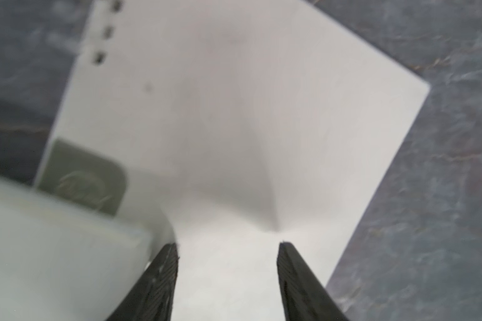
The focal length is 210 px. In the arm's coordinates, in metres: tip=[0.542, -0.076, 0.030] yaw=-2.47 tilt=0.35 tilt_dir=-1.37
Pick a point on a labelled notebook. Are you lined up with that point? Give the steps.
Labelled notebook: at (250, 114)
Where the gripper would land: (219, 240)
Gap right in the picture ≈ 0.015 m
Gap up in the picture ≈ 0.061 m
Picture right, in the arm's axes = (cos(yaw), sin(yaw)) = (cos(-2.47), sin(-2.47)) = (-0.783, -0.622)
Picture up, in the arm's axes = (-sin(yaw), cos(yaw)) = (0.622, -0.783)
Move = gap right × picture right + gap up × picture up = 0.015 × (-0.783, -0.622) + 0.061 × (0.622, -0.783) = (0.026, -0.057) m
Target = tip + move = (0.542, -0.076) + (0.026, -0.057) = (0.568, -0.133) m
Length of the move = √(0.026² + (-0.057)²) = 0.063 m
Lined up (within 0.02 m)? 0.063 ≥ 0.02, so no
